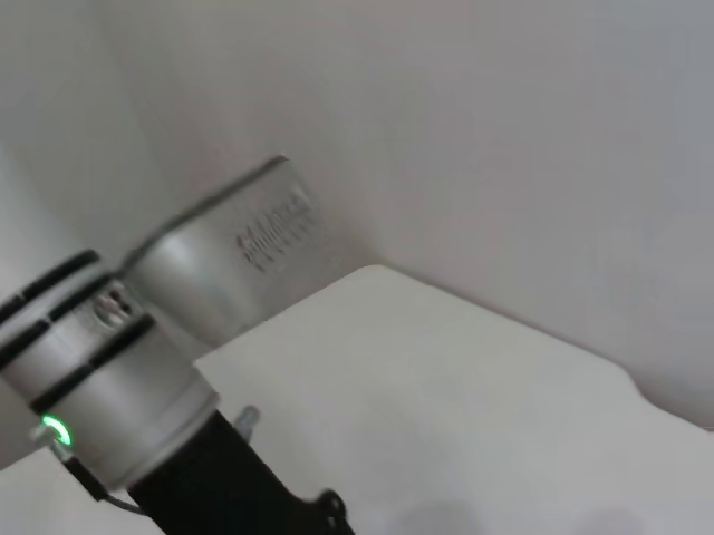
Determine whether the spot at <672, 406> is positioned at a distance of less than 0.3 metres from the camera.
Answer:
Nope.
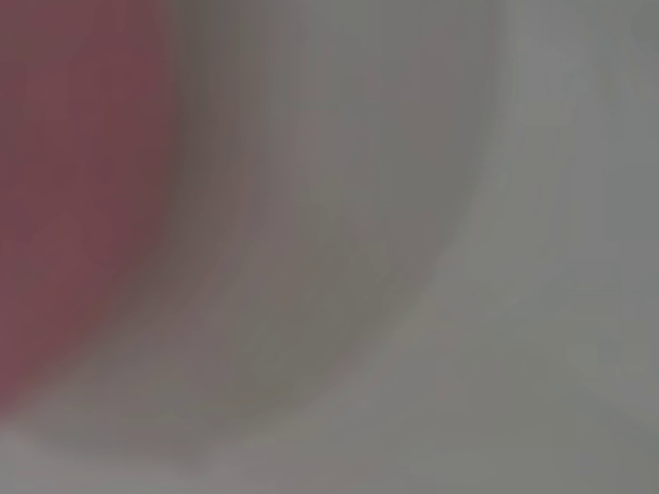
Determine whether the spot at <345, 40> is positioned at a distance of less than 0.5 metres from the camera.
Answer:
Yep.
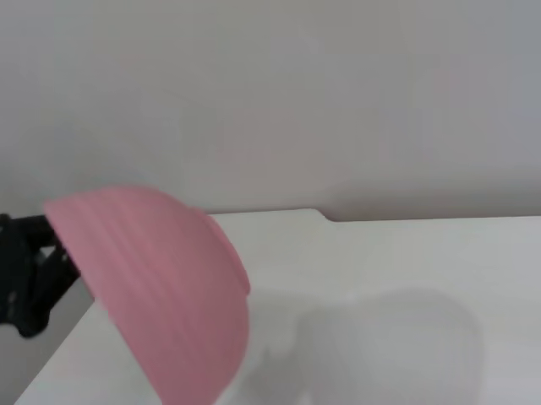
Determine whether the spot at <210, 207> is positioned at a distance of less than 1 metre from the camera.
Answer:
Yep.
